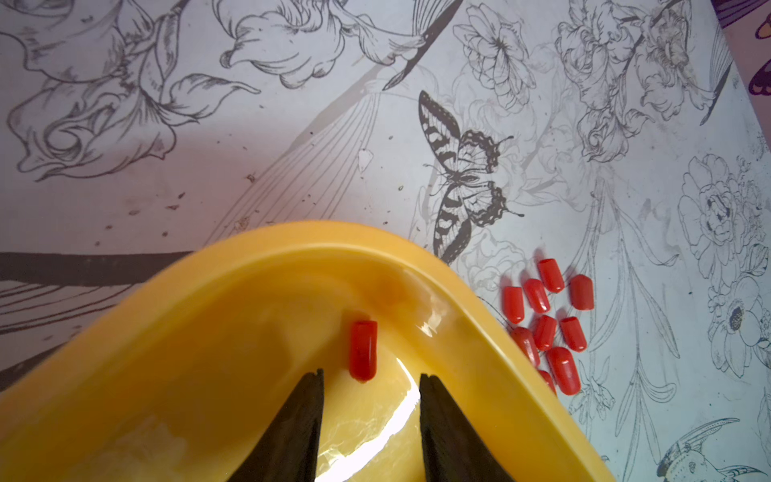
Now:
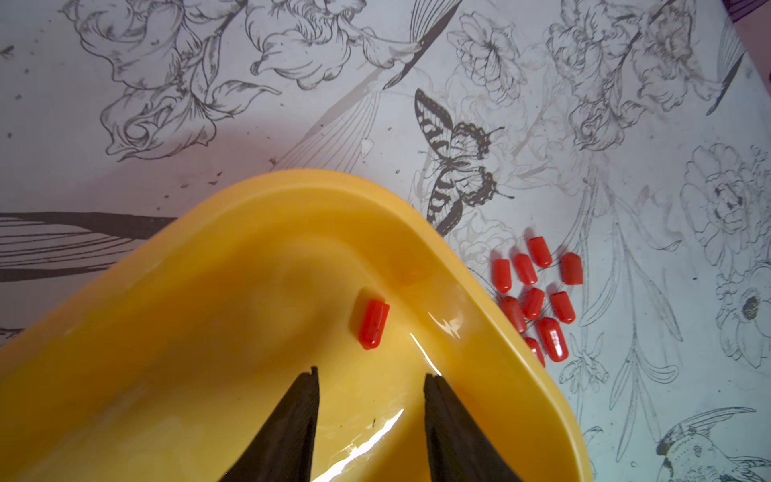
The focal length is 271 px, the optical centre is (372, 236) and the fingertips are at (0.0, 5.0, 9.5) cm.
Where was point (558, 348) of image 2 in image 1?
[570, 379]
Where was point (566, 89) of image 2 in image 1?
[574, 95]
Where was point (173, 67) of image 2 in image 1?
[114, 53]
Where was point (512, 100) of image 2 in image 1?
[521, 106]
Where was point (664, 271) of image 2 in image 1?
[664, 287]
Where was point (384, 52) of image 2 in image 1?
[384, 46]
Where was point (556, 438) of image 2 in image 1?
out of view
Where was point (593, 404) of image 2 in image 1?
[600, 433]
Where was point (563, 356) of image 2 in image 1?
[576, 388]
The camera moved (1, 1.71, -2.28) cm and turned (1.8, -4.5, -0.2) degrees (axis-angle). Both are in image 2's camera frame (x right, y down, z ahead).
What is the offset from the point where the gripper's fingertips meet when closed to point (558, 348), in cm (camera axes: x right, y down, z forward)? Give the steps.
In image 1: (570, 379)
Lens distortion: small
With the camera's turn undone = (570, 379) rotated by (-1.8, 4.5, 0.2) degrees = (608, 401)
Disparity in y = 401 - 348 = 53 px
Pixels from centre = 401 - 236 = 165 px
Depth = (focal length · move down - pixels from centre · move ahead) / disparity = (271 · 1.71 - 165 · (-2.28)) / 53 = (463.41 - (-376.2)) / 53 = 839.61 / 53 = 15.8 cm
Right of the camera ≈ 10.9 cm
Down from the camera ≈ 6.1 cm
From the fingertips = (right, down, depth) - fingertips = (10.9, 6.1, 15.8) - (0.0, 5.0, 9.5) = (10.9, 1.1, 6.3) cm
Would closing now pinch that exact spot? no
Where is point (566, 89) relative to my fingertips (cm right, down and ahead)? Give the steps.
In image 1: (574, 95)
Lens distortion: small
With the camera's turn undone = (574, 95) rotated by (-1.8, 4.5, 0.2) degrees = (606, 98)
Disparity in x = 606 - 566 = 40 px
Pixels from centre = 606 - 372 = 234 px
Depth = (focal length · move right - pixels from centre · move ahead) / disparity = (271 · 1 - 234 · (-2.28)) / 40 = (271 - (-533.52)) / 40 = 804.52 / 40 = 20.1 cm
Right of the camera ≈ 14.5 cm
Down from the camera ≈ -10.3 cm
From the fingertips = (right, down, depth) - fingertips = (14.5, -10.3, 20.1) - (0.0, 5.0, 9.5) = (14.5, -15.3, 10.6) cm
Would closing now pinch that exact spot? no
